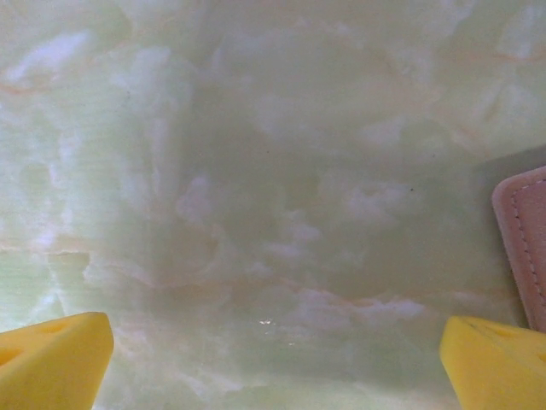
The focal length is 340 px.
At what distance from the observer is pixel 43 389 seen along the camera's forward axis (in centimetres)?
6.8

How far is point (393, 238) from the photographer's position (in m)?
0.091

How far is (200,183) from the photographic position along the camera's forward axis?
98 mm

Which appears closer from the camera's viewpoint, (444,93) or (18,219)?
(444,93)

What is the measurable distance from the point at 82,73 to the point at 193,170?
0.044 meters

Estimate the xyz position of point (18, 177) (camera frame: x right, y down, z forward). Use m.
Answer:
(-0.082, -0.009, 0.107)

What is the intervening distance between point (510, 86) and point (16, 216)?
149 millimetres

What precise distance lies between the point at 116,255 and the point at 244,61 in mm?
71

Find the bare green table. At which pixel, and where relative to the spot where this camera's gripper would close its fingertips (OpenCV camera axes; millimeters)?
[256,170], offset (-6, -39, -1)

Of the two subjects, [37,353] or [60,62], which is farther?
[60,62]

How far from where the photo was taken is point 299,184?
9.3cm

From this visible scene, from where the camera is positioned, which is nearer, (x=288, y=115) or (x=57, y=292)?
(x=288, y=115)

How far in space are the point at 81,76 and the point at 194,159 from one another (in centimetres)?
4.2

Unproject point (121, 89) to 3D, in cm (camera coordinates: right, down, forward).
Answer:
(-4.4, -3.4, 9.7)

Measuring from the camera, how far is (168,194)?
0.327ft

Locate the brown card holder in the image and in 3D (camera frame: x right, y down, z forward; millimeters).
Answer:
[525,248], at (65, 11, 86)

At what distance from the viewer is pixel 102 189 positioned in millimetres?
103

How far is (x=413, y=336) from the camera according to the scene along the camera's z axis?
9.4cm

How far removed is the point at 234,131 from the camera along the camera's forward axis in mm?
94
